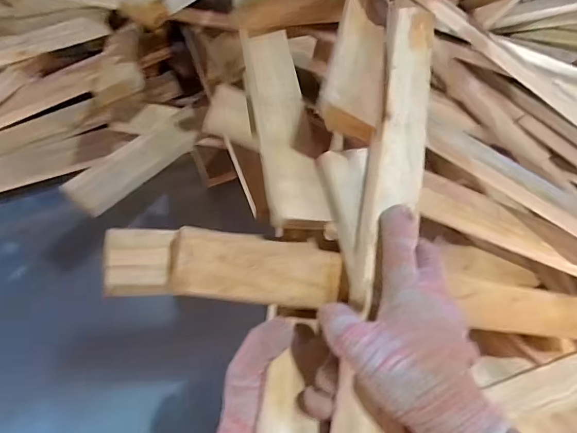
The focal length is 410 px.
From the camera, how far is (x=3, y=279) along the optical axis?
593 millimetres

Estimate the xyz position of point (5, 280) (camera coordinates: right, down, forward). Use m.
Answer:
(-0.413, 0.093, 0.592)

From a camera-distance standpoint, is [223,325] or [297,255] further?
[223,325]

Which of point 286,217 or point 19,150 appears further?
point 19,150

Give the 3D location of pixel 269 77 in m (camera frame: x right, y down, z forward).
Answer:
(-0.019, -0.143, 0.415)

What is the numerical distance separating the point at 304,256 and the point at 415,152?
15.0 cm

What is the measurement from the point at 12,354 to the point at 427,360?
22.10 inches

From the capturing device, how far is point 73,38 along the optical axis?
0.66 metres

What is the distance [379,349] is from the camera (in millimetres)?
274

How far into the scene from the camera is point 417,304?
11.51 inches

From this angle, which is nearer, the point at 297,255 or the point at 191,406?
the point at 297,255

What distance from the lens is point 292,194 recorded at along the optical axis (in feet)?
1.16

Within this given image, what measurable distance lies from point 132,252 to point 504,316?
15.08 inches

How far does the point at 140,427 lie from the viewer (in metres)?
0.50

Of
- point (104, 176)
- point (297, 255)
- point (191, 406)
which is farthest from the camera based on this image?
point (191, 406)

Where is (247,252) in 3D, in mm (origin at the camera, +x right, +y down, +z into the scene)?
(-33, 28, 320)

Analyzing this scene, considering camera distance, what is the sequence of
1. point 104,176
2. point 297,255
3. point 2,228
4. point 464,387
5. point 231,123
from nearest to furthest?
point 464,387 < point 297,255 < point 231,123 < point 104,176 < point 2,228

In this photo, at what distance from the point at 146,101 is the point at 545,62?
0.68 m

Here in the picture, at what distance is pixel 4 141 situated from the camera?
2.077 ft

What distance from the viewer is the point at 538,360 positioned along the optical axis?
539 mm

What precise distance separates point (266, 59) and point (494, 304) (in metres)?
0.36

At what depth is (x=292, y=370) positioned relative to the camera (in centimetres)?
32.5

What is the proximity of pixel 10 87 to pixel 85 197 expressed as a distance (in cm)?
33.3
